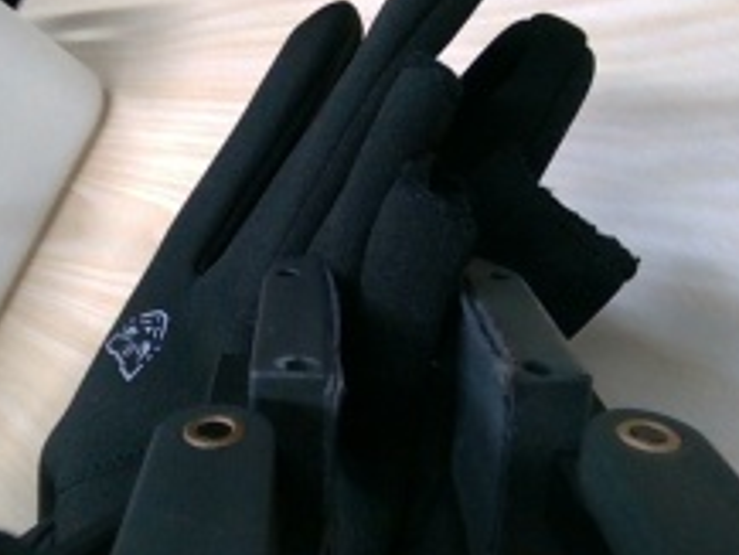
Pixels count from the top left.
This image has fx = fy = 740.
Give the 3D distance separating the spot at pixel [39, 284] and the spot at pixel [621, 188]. around 11.4 inches
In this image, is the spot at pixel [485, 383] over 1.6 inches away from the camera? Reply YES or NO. YES
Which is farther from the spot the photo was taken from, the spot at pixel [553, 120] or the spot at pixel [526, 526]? the spot at pixel [553, 120]
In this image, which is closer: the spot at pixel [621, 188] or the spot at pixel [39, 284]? the spot at pixel [621, 188]
